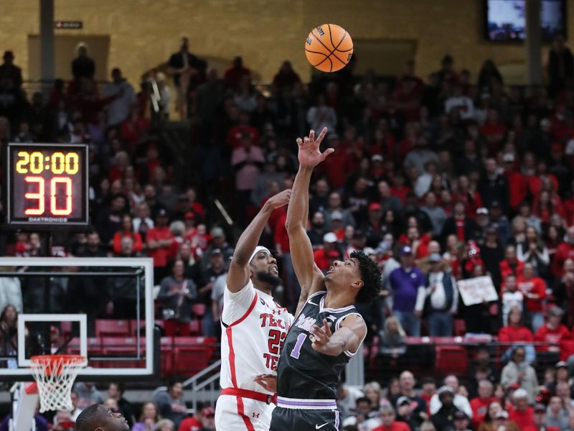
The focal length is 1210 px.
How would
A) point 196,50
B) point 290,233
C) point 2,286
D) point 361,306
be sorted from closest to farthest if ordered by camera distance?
point 290,233, point 2,286, point 361,306, point 196,50

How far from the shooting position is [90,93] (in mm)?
22000

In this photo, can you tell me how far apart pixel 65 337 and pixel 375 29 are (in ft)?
58.8

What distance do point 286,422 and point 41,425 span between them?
21.2 ft

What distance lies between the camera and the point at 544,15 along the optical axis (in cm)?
2914

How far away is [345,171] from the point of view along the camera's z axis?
69.3 feet

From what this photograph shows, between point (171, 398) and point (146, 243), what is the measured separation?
2934mm

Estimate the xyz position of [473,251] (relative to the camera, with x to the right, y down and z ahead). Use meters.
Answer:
(2.90, 0.56, 18.75)

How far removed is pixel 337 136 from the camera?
2234 cm

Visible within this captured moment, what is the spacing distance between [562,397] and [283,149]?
22.5ft

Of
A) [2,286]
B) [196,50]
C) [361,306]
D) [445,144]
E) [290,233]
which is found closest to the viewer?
[290,233]

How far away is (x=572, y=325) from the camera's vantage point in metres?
18.5

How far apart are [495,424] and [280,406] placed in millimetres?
7883

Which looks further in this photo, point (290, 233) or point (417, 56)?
point (417, 56)

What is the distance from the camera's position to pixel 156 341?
1168 cm

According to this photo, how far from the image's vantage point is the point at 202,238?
18656mm

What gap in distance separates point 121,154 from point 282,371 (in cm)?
1224

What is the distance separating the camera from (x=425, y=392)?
16516 millimetres

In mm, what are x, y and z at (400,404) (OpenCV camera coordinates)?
(1478, 2473, 15828)

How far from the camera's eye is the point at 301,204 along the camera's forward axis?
8812 millimetres

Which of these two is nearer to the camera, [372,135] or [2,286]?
[2,286]

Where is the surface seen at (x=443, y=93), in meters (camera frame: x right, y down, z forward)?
(3.08, -2.39, 23.81)
